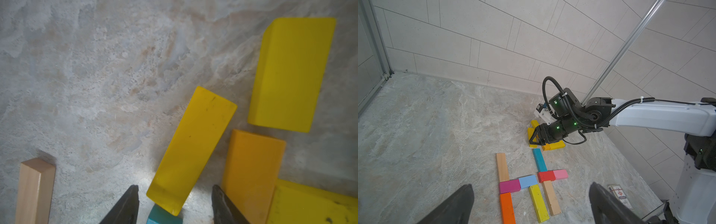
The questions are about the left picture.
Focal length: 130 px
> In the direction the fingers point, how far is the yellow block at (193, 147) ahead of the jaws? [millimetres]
around 7 millimetres
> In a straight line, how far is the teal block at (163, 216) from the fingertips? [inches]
around 1.3 inches
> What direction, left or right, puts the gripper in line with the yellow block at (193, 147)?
right
